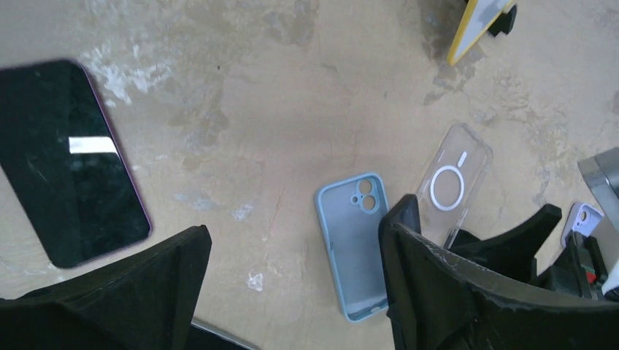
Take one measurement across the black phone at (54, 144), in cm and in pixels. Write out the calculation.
Actual span ≈ 14.2 cm
Opposite edges: (23, 66), (99, 255)
Apparent span = √((99 − 23)² + (255 − 66)²) = 204 px
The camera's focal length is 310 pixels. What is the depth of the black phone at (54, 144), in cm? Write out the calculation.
Distance = focal length × actual span ÷ apparent span = 310 × 14.2 ÷ 204 = 21.6 cm
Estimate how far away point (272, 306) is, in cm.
30.4
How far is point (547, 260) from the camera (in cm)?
46.6
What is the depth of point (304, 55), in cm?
29.8
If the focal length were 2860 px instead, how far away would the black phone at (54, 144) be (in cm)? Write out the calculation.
Distance = focal length × actual span ÷ apparent span = 2860 × 14.2 ÷ 204 = 199.1 cm
